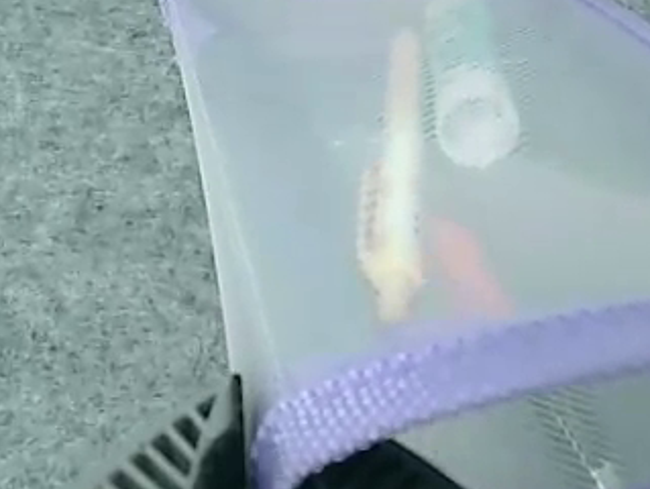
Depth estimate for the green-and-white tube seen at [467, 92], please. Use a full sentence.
The range from the camera to the green-and-white tube seen at [467, 92] is 0.256 m.
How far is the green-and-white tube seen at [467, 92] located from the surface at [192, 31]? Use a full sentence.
The real-world distance between the green-and-white tube seen at [467, 92] and the surface at [192, 31] is approximately 0.087 m.
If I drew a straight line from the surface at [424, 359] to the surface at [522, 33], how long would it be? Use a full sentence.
The Euclidean distance from the surface at [424, 359] to the surface at [522, 33] measures 0.188 m.
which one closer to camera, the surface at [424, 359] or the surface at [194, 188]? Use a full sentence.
Of the surface at [424, 359] and the surface at [194, 188], the lower depth value goes to the surface at [424, 359].
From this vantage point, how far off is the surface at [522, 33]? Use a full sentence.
The surface at [522, 33] lies at roughly 0.270 m from the camera.
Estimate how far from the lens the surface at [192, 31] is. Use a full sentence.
The surface at [192, 31] is at a depth of 0.282 m.
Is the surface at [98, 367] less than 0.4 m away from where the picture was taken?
Yes
